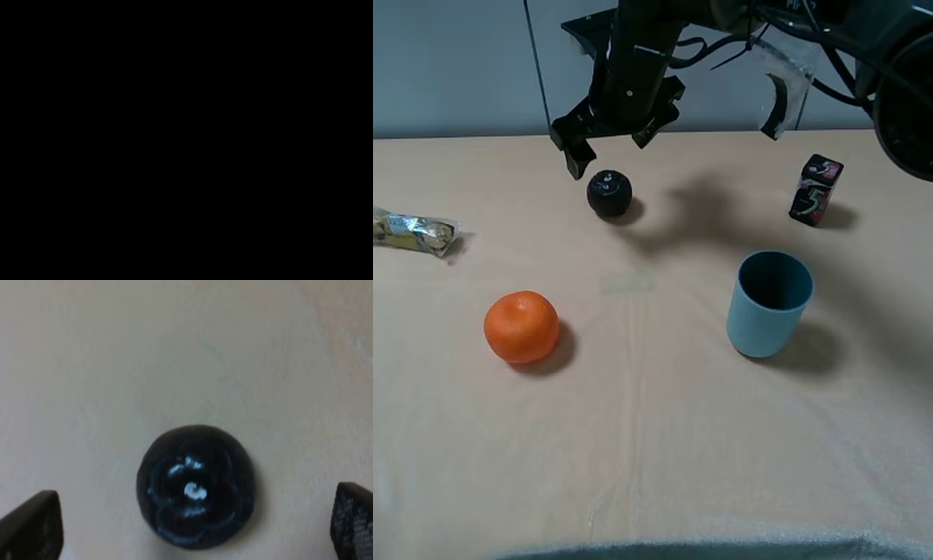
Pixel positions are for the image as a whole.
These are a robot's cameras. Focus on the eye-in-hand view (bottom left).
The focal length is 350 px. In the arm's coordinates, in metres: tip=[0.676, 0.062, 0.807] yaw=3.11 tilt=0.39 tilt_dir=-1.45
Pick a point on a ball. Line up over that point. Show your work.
Ball: at (196, 486)
Where the gripper would land: (200, 492)
Offset right in the image ≈ -0.002 m
Offset up in the image ≈ 0.002 m
Image right, in the arm's axes = (cos(yaw), sin(yaw)) = (cos(3.11), sin(3.11)) = (-1.000, 0.032)
Image up, in the arm's axes = (-sin(yaw), cos(yaw)) = (-0.032, -1.000)
Move = offset right × image right + offset up × image up = -0.002 × (-1.000, 0.032) + 0.002 × (-0.032, -1.000) = (0.002, -0.002) m
New position = tip + move = (0.676, 0.062) + (0.002, -0.002) = (0.678, 0.060) m
Length of the move = √(0.002² + (-0.002)²) = 0.003 m
Already lined up (within 0.02 m)? 0.003 < 0.02, so yes
